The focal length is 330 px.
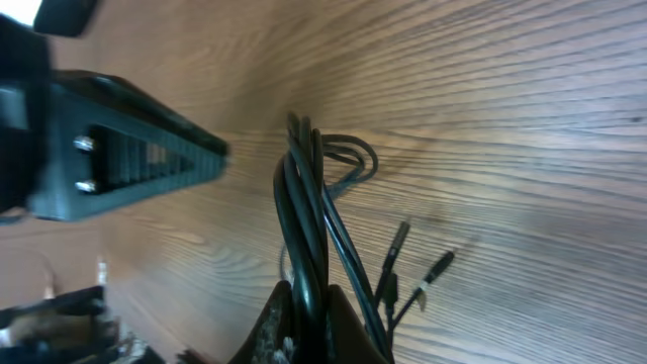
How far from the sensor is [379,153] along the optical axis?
11.87 inches

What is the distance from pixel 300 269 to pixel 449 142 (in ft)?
0.711

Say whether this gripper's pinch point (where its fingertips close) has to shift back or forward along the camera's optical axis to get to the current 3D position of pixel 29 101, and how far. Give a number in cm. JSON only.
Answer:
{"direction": "forward", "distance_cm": 3.8}

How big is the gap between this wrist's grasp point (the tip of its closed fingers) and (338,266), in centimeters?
25.1

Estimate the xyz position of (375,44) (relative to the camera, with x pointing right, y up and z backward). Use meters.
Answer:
(0.050, 0.124, -0.299)

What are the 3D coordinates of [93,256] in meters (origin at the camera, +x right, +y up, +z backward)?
(-0.558, -0.187, -0.798)

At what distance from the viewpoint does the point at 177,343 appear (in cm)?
57.5

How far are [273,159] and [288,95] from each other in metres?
0.077

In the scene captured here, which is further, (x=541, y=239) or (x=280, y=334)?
(x=541, y=239)

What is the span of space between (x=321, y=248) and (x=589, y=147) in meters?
0.212

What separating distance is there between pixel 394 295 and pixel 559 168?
0.546 feet

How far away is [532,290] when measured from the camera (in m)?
0.230

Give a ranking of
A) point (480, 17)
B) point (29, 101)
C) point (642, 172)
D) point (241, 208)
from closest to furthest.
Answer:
1. point (29, 101)
2. point (642, 172)
3. point (480, 17)
4. point (241, 208)

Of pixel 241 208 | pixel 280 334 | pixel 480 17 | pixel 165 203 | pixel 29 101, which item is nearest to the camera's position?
pixel 280 334

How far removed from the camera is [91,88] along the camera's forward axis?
153 mm

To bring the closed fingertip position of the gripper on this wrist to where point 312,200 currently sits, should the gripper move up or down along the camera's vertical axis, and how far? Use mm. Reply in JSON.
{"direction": "up", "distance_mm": 29}

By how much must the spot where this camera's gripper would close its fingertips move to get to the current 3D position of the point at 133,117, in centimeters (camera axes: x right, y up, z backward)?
(-8.8, 6.4, -5.9)

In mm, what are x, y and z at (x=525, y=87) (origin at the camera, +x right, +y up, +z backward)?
(142, 65, -227)

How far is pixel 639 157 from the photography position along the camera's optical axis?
0.192m

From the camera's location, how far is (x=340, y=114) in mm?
328

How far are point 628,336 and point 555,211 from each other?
0.269 feet

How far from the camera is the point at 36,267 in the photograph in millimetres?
716

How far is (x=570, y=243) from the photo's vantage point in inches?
8.45

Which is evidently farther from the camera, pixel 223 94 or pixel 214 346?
pixel 214 346

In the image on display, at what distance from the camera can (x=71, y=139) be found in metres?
0.147

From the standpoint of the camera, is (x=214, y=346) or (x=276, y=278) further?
(x=214, y=346)

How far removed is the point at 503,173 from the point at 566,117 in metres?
0.052
